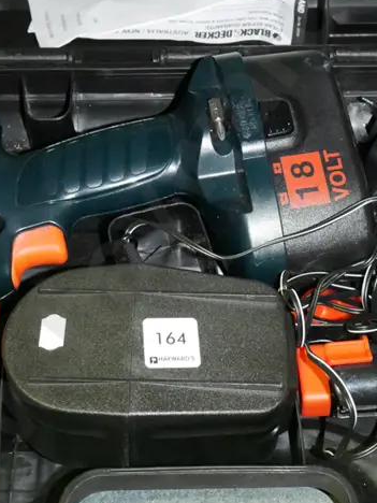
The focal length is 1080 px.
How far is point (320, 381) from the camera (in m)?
0.529
